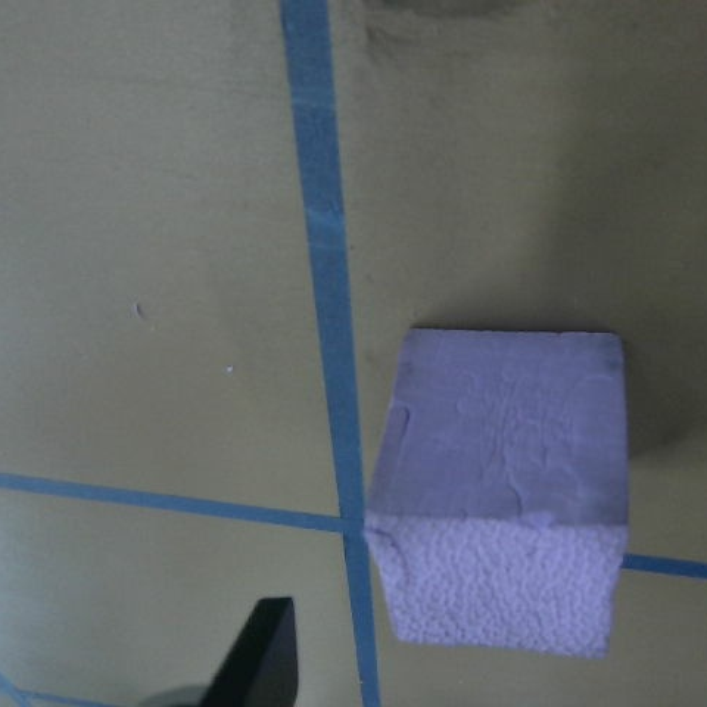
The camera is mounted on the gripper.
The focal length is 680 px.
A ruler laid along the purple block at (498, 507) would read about 8.0 centimeters.
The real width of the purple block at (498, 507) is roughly 5.4 centimeters.
